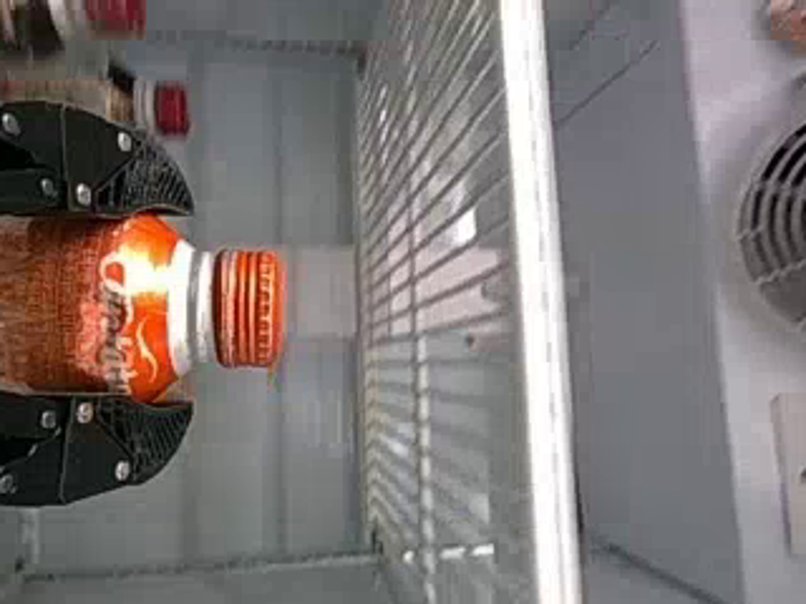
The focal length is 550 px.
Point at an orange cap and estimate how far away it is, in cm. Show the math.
Location: (250, 308)
Edges: (249, 250), (249, 366)
Size in the image = 366 - 250 = 116 px
Physical size ≈ 3.3 cm
Depth = focal length * physical size / size in the image = 550 * 3.3 / 116 = 15.6 cm
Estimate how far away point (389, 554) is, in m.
0.434
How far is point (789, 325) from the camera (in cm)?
32.9
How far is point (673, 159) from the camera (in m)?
0.388
